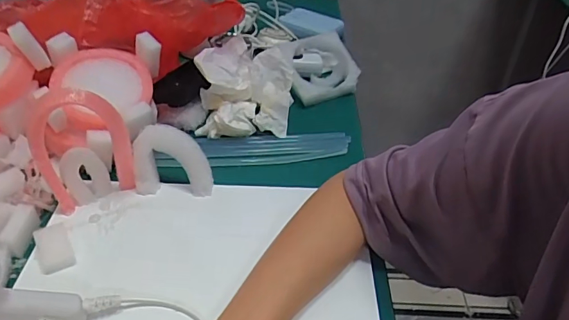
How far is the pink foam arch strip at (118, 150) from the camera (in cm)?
40.1
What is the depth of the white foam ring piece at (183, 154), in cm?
44.7
